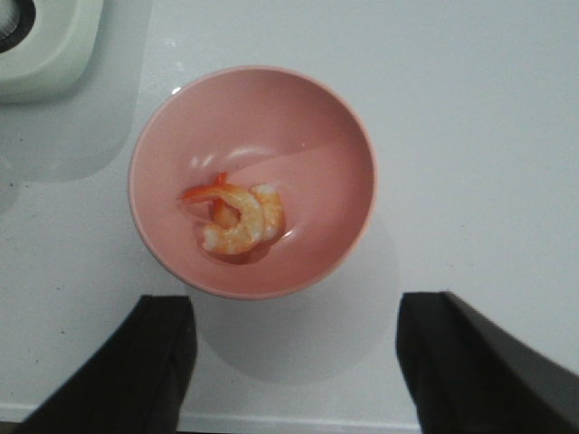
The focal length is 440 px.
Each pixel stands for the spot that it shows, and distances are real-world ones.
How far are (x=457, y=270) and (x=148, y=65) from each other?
0.861 ft

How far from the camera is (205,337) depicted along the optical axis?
277mm

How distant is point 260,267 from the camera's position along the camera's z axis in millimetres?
277

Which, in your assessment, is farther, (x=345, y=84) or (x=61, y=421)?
(x=345, y=84)

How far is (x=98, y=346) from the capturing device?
10.80 inches

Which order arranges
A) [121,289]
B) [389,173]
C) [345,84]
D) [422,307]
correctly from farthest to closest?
[345,84]
[389,173]
[121,289]
[422,307]

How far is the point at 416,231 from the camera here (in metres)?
0.296

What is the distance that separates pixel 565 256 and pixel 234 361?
22.2cm

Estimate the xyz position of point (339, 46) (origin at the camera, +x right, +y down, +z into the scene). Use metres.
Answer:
(0.040, -0.121, 0.339)

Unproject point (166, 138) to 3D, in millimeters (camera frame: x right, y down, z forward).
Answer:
(-71, -40, 264)

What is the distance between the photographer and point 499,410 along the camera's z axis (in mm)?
77

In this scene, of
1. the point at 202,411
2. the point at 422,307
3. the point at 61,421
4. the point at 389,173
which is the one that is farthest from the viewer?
the point at 389,173

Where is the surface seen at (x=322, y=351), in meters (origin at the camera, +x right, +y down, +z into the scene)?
(0.022, 0.089, 0.274)

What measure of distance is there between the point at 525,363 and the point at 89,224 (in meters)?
0.279

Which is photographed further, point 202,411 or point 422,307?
point 202,411

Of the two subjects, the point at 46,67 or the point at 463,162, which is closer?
the point at 46,67

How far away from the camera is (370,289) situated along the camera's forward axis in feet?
0.938

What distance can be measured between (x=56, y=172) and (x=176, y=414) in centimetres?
26.1

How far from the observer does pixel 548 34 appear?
0.343 meters

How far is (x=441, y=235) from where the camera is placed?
295 mm

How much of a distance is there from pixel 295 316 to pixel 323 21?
22.3 cm

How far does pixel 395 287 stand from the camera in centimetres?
28.6

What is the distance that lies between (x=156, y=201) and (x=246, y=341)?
10.2 cm
